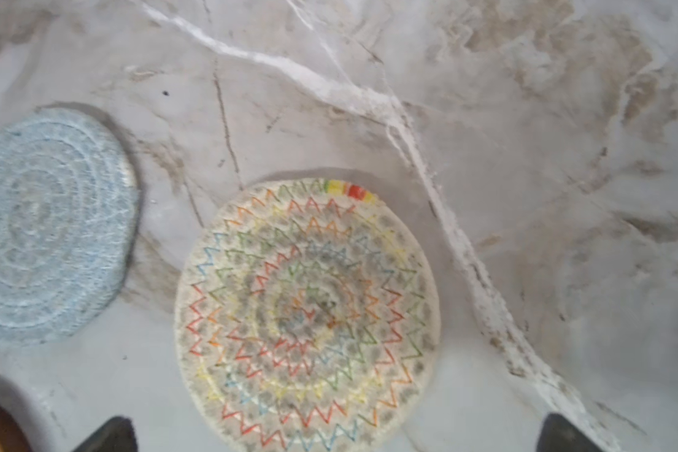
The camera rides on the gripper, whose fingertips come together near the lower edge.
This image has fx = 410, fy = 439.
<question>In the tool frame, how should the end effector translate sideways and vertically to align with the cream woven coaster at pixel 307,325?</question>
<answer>It's 10 mm to the left and 28 mm down in the gripper's frame.</answer>
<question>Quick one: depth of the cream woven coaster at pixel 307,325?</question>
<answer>Roughly 165 mm from the viewpoint.</answer>
